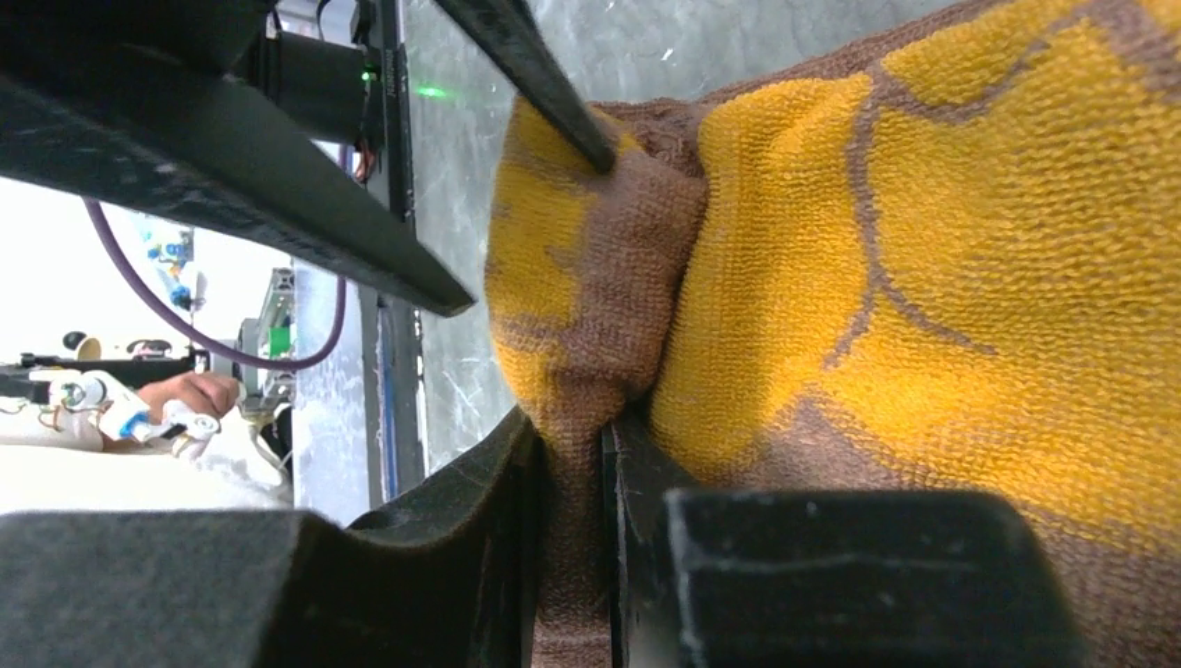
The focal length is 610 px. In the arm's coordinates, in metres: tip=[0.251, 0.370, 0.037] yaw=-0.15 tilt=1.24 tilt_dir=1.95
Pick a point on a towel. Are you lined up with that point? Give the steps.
Towel: pixel (858, 272)
Where the gripper would land if lowered vertically: (616, 405)
Gap right in the picture ≈ 0.069 m
Gap up in the picture ≈ 0.025 m
Picture right, in the arm's axes = (cos(yaw), sin(yaw)) = (cos(-0.15), sin(-0.15)) = (0.989, -0.149)
Picture up, in the arm's axes = (-sin(yaw), cos(yaw)) = (0.149, 0.989)
Move = gap right × picture right + gap up × picture up = 0.069 × (0.989, -0.149) + 0.025 × (0.149, 0.989) = (0.072, 0.014) m
Goal = tip + move = (0.251, 0.370) + (0.072, 0.014) = (0.323, 0.384) m
Distance to move = √(0.072² + 0.014²) = 0.073 m
Lined up (within 0.02 m)? 0.073 ≥ 0.02, so no
